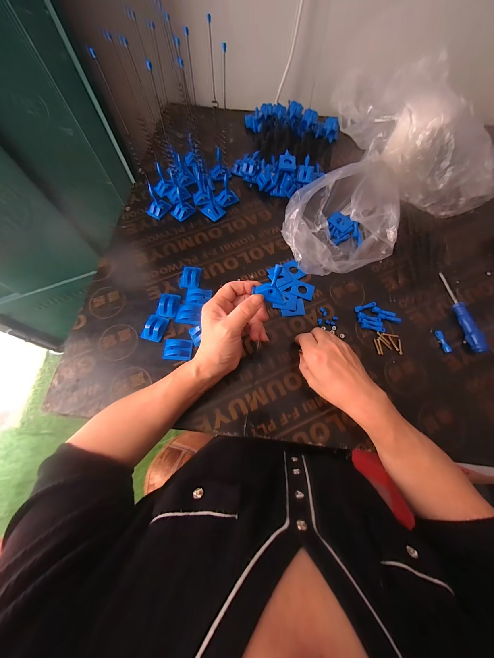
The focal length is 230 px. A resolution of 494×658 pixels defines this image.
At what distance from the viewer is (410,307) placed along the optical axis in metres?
0.421

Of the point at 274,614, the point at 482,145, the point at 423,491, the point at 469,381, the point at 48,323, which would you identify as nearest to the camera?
the point at 274,614

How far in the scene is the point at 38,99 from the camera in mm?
475

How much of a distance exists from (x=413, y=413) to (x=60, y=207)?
36.80 inches

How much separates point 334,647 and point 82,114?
32.77 inches

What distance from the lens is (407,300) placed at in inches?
16.74

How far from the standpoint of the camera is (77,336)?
39.7 cm

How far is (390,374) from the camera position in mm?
376

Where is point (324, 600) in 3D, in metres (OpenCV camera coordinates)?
(0.052, 0.183, 0.157)

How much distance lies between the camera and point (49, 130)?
1.701ft

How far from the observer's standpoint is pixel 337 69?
592 millimetres

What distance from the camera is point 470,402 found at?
357 millimetres

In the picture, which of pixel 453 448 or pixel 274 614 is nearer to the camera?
pixel 274 614

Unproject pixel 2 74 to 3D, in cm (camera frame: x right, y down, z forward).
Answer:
(-45.1, -47.0, 43.2)

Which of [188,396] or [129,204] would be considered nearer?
[188,396]

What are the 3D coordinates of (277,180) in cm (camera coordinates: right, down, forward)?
(6.6, -32.1, 50.4)

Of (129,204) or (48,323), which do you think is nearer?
(129,204)

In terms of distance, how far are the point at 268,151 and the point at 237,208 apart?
15.8 cm

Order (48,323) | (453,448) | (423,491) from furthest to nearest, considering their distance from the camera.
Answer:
(48,323), (453,448), (423,491)

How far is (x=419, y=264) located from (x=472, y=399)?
24.6cm

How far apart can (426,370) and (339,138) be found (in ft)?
1.915

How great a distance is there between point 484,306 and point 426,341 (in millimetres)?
138

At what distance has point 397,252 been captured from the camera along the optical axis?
454 millimetres
